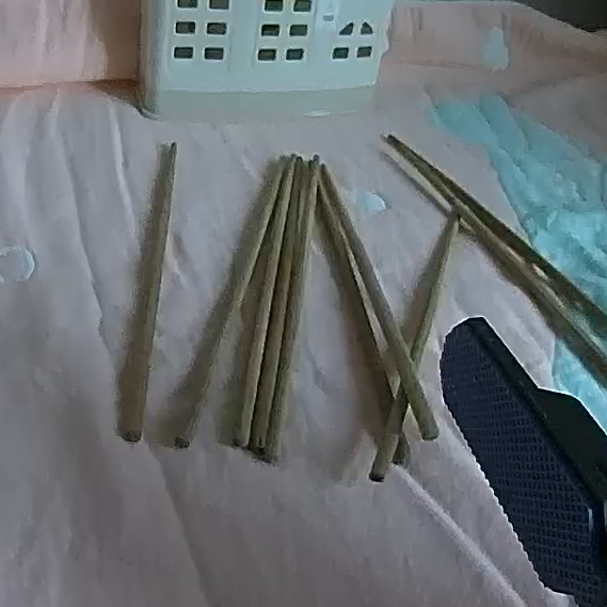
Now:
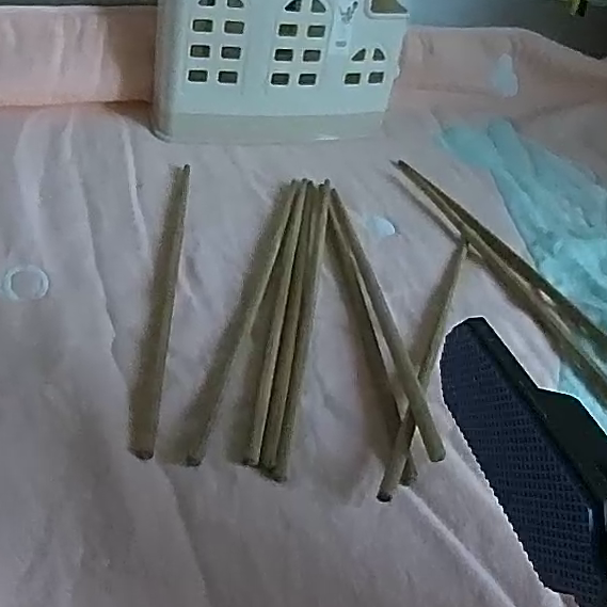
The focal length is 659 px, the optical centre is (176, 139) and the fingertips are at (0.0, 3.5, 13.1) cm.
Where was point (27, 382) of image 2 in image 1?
[15, 366]
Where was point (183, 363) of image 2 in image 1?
[172, 342]
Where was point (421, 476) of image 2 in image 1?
[415, 455]
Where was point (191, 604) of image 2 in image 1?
[182, 590]
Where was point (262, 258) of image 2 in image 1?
[251, 235]
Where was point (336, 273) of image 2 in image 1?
[326, 249]
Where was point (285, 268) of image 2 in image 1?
[274, 245]
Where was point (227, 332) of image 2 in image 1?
[216, 310]
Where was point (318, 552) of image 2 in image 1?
[312, 535]
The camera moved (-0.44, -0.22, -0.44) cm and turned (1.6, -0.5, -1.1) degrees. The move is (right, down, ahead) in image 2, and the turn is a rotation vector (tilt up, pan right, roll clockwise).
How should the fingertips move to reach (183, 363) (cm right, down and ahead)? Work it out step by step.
Same point in image 1: (172, 342)
Lens distortion: small
Corrected for the turn = (172, 342) rotated by (-1.6, 0.5, 1.1) degrees = (174, 362)
Shift in x = 174 - 183 = -9 px, too small to triangulate
Depth by eye ≈ 30.1 cm
Right of the camera ≈ 0.4 cm
Down from the camera ≈ 10.7 cm
From the fingertips = (right, down, depth) - fingertips = (0.4, 10.7, 30.1) - (0.0, 3.5, 13.1) = (0.4, 7.2, 17.0) cm
Between the fingers? no
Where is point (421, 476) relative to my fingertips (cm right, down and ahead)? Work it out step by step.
Same point in image 1: (415, 455)
Lens distortion: too large to triangulate
Depth by eye ≈ 24.5 cm
Right of the camera ≈ 10.7 cm
Down from the camera ≈ 14.7 cm
From the fingertips = (right, down, depth) - fingertips = (10.7, 14.7, 24.5) - (0.0, 3.5, 13.1) = (10.7, 11.2, 11.4) cm
Between the fingers? no
